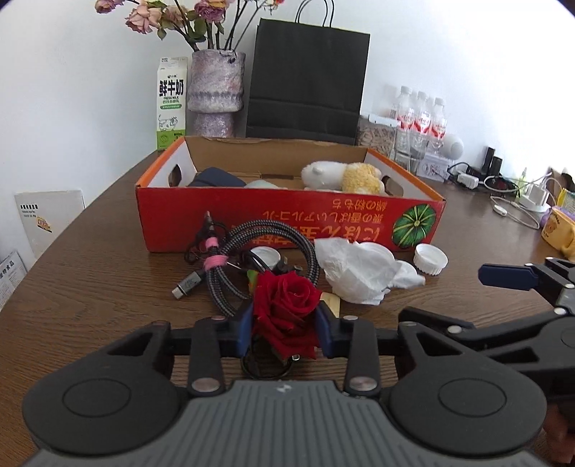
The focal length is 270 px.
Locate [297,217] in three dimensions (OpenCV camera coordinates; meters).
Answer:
(0.011, -0.021, 0.245)

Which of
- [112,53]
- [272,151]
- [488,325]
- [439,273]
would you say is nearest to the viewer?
[488,325]

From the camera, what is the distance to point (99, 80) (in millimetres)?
528

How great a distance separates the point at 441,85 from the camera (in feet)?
1.966

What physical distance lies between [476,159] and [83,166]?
131.8 centimetres

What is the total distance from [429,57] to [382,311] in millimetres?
754

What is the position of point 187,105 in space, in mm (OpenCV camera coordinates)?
(-222, -307, 529)

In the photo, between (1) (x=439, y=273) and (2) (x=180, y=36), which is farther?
(2) (x=180, y=36)

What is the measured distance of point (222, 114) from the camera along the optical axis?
0.545 metres

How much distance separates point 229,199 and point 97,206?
242 mm

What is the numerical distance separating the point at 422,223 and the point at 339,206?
0.358ft

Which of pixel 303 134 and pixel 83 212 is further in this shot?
pixel 303 134

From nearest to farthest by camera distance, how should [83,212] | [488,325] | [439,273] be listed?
[488,325] < [439,273] < [83,212]

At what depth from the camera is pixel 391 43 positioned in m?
0.539

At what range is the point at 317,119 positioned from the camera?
559 millimetres

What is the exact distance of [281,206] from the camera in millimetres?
236

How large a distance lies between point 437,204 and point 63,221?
1.099 metres

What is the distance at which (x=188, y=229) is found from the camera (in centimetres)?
23.4

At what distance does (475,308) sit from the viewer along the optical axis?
0.223 m

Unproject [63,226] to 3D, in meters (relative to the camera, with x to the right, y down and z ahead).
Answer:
(-0.831, -0.053, 0.750)

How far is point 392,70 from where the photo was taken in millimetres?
585

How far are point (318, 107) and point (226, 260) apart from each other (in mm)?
474

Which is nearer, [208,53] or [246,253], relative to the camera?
[246,253]
